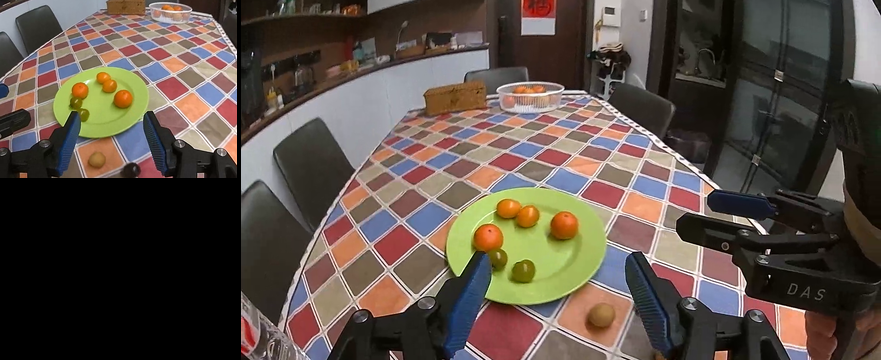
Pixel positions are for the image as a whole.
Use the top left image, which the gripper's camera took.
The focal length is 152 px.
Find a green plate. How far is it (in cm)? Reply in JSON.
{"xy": [134, 116], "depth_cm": 28.3}
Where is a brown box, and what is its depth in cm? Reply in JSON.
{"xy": [126, 5], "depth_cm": 90.2}
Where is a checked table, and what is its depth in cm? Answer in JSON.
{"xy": [195, 76], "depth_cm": 38.2}
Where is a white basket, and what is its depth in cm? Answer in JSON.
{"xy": [170, 12], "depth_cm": 67.6}
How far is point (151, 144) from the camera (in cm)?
9.7
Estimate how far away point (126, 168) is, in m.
0.201
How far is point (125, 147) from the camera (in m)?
0.249
